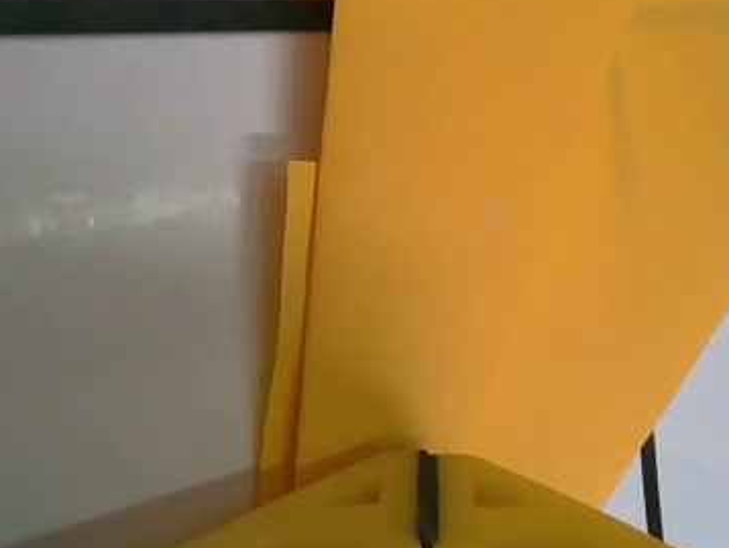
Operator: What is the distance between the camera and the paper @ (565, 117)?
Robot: 11.0cm
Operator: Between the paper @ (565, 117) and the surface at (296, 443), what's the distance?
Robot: 5.7cm
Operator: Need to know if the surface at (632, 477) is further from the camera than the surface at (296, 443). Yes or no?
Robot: yes
